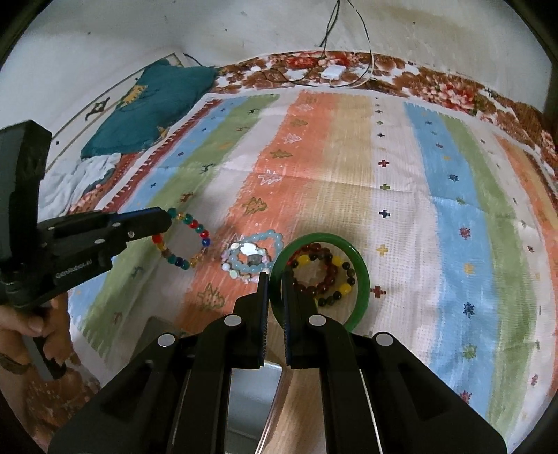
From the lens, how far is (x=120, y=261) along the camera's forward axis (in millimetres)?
304

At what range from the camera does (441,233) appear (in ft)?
0.783

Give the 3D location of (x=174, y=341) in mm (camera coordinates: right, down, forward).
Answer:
(-38, 41, 64)

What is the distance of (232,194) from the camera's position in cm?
35.1

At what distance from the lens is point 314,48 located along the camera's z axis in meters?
0.700

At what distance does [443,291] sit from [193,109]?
2.833ft

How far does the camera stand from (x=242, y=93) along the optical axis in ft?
2.172

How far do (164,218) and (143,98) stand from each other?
82.9cm

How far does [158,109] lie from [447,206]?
0.833 meters

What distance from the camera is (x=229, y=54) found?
0.824m

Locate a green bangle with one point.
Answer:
(363, 279)

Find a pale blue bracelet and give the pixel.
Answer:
[253,258]

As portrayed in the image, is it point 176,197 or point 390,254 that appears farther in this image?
point 176,197

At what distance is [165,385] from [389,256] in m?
0.262

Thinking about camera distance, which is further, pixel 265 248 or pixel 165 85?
pixel 165 85

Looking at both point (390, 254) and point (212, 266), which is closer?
point (390, 254)

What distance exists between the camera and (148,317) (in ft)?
0.779

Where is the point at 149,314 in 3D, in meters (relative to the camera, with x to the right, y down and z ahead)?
(-0.177, 0.117, 0.240)

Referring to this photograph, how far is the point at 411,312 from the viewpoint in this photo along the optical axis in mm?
192

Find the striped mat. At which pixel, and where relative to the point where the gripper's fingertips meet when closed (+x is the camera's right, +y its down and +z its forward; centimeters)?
(349, 168), offset (12.2, -14.1, 21.6)
